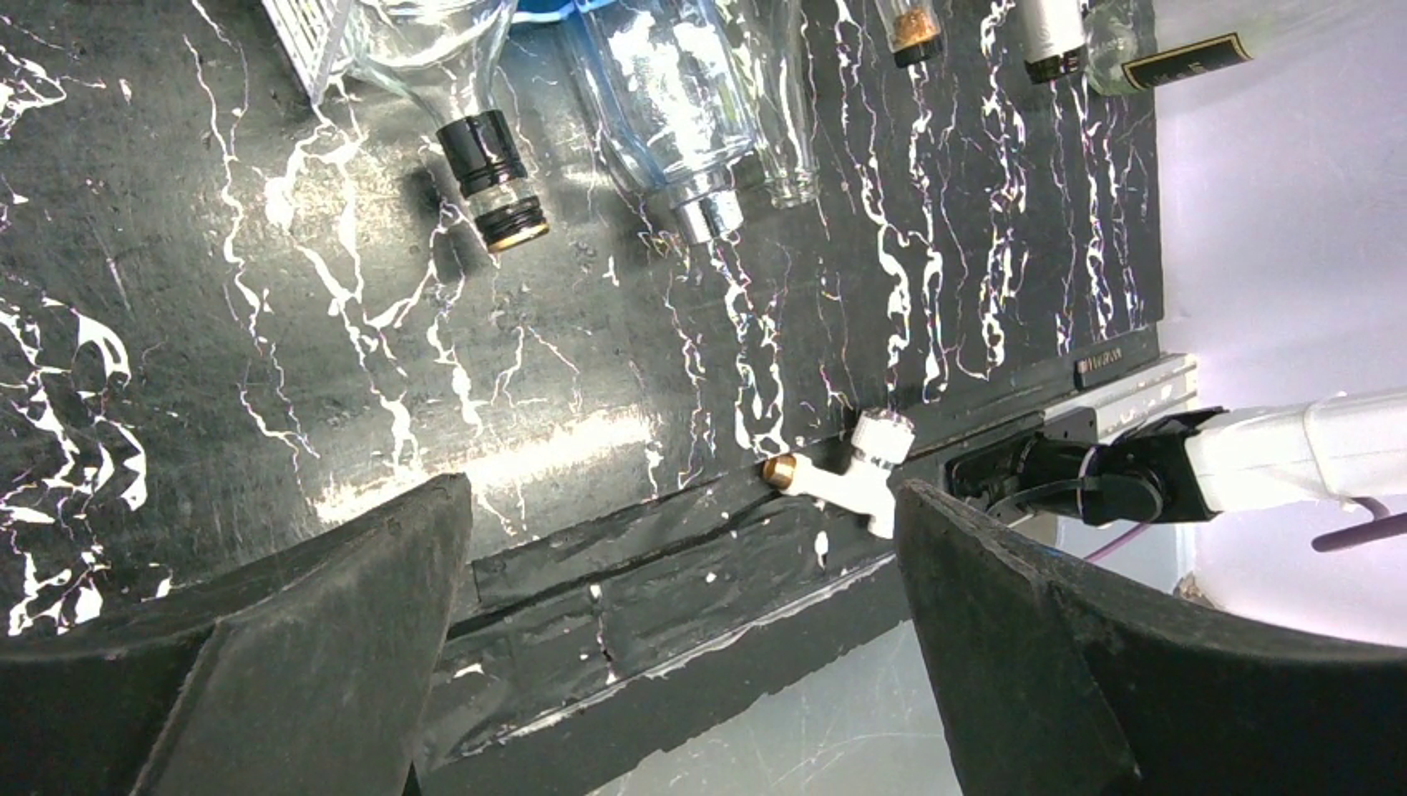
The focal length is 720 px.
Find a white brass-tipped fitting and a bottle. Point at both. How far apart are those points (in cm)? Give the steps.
White brass-tipped fitting: at (881, 440), depth ~ 47.9 cm
Bottle: at (661, 92), depth ~ 32.4 cm
Gap across the image ~ 21.7 cm
Depth gap = 47.9 - 32.4 = 15.5 cm
Total distance = sqrt(gap across the image**2 + depth gap**2) = sqrt(21.7**2 + 15.5**2) = 26.7 cm
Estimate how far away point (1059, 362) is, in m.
0.63
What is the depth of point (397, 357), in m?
0.34
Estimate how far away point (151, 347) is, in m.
0.29
